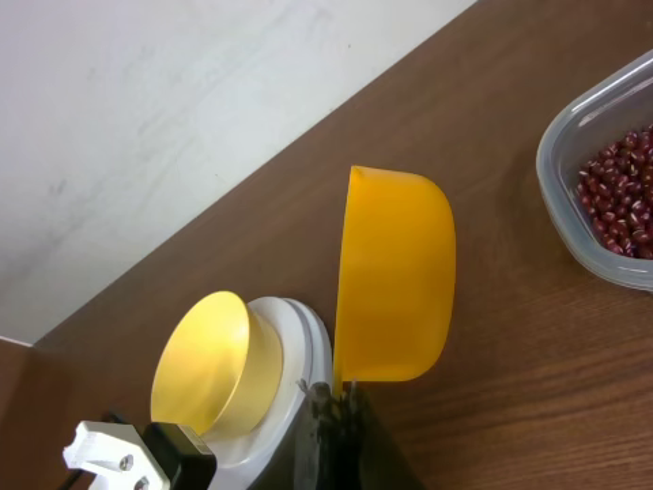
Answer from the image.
The spot at pixel x=332, y=438 — depth in millimeters? Digits only.
Answer: 72
the camera and the spot at pixel x=55, y=115 more than 900 mm apart?
Answer: No.
The spot at pixel x=589, y=113 is how far from the camera in millimeters? Digits only.
Answer: 224
